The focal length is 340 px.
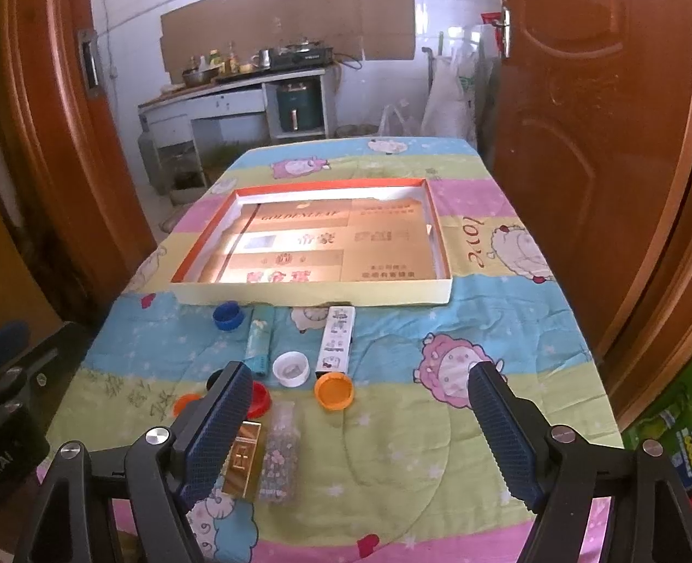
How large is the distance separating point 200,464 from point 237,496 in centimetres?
15.6

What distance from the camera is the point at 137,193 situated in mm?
2426

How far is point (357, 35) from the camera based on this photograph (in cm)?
172.1

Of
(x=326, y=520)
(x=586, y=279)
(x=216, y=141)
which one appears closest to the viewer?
(x=326, y=520)

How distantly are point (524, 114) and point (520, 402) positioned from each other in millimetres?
1022

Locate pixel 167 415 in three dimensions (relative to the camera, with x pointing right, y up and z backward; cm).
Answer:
(-15.8, -11.7, -25.0)

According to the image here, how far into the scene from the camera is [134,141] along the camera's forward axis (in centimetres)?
225.3

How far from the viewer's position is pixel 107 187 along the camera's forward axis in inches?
13.75

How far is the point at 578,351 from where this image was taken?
0.257 meters

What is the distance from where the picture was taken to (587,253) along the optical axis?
0.593m

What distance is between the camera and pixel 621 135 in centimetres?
41.4

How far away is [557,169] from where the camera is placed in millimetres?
679

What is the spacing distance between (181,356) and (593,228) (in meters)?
0.749

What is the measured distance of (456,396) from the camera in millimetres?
246

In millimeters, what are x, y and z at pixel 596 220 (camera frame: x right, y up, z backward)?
(512, 125, -546)

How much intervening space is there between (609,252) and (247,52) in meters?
2.312

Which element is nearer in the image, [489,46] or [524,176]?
[524,176]

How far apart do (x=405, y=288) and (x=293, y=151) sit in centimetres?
53.4

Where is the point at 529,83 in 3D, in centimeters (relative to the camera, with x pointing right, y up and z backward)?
(51.5, 56.2, -73.4)

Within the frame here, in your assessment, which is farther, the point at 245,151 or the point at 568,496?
the point at 245,151

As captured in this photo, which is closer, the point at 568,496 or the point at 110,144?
the point at 568,496

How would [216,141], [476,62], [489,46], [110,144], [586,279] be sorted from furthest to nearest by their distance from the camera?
[216,141], [489,46], [476,62], [586,279], [110,144]

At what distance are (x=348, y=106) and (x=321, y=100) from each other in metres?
0.464
